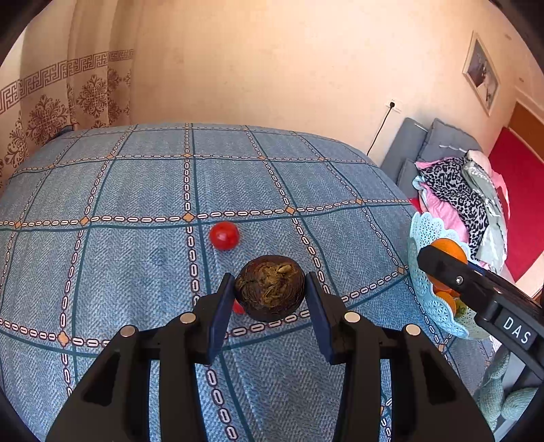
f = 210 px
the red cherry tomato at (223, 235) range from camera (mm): 191
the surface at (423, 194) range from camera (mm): 1145
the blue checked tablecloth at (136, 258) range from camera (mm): 164
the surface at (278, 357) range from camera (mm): 144
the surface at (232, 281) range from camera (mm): 114
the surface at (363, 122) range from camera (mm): 1142
